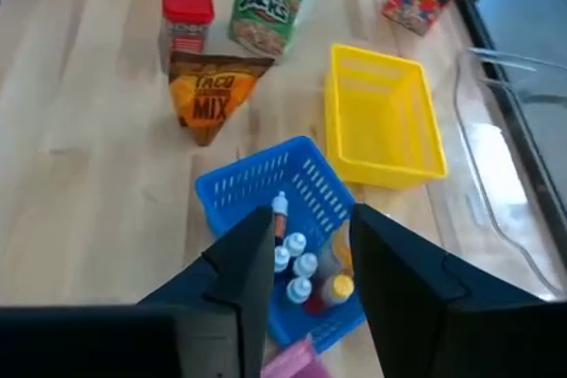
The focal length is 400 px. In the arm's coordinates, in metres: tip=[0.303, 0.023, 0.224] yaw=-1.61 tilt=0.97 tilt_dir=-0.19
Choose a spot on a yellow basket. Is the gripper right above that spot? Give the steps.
Yellow basket: pixel (386, 153)
Spot straight below the gripper: (231, 353)
Gap right in the image: about 0.160 m
Gap up in the image: about 0.207 m
Image right, in the arm's axes = (cos(yaw), sin(yaw)) = (cos(-1.61), sin(-1.61)) = (-0.039, -0.999)
Image up, in the arm's axes = (-sin(yaw), cos(yaw)) = (0.999, -0.039)
Move = gap right * image right + gap up * image up = 0.160 * (-0.039, -0.999) + 0.207 * (0.999, -0.039) = (0.201, -0.168) m
Target = tip + move = (0.303, 0.023) + (0.201, -0.168) = (0.504, -0.145) m
Length of the move = sqrt(0.201^2 + (-0.168)^2) = 0.262 m
Lined up (within 0.02 m)? 0.262 >= 0.02, so no
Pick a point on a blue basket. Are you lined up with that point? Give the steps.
Blue basket: pixel (288, 168)
Spot straight below the gripper: (231, 353)
Gap right in the image: about 0.041 m
Gap up in the image: about 0.155 m
Image right, in the arm's axes = (cos(yaw), sin(yaw)) = (cos(-1.61), sin(-1.61)) = (-0.039, -0.999)
Image up, in the arm's axes = (-sin(yaw), cos(yaw)) = (0.999, -0.039)
Move = gap right * image right + gap up * image up = 0.041 * (-0.039, -0.999) + 0.155 * (0.999, -0.039) = (0.153, -0.047) m
Target = tip + move = (0.303, 0.023) + (0.153, -0.047) = (0.456, -0.024) m
Length of the move = sqrt(0.153^2 + (-0.047)^2) = 0.160 m
Lined up (within 0.02 m)? 0.160 >= 0.02, so no
